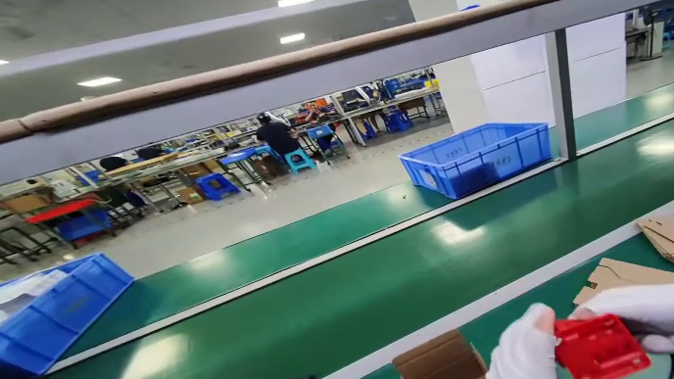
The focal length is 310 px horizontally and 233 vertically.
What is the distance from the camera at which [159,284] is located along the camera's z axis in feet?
4.257

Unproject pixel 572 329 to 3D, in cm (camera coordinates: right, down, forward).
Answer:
(19.9, 16.2, 21.5)

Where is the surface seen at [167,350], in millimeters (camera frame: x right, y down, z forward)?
(-382, 510, 845)

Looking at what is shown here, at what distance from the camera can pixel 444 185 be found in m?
0.962

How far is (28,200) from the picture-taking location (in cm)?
855.1

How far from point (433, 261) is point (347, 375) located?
0.348 meters

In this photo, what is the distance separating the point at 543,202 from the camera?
3.211ft

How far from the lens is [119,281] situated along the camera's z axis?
1397 mm

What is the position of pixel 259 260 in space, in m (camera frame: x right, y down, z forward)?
(-0.253, 0.332, 1.183)

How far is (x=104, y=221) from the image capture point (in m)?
8.727

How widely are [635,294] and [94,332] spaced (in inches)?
53.25

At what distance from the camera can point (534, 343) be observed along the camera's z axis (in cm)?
21.8

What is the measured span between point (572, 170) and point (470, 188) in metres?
0.429

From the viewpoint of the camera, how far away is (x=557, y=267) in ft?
1.660

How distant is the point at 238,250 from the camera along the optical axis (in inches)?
53.58

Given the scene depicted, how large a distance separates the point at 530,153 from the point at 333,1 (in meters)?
0.799
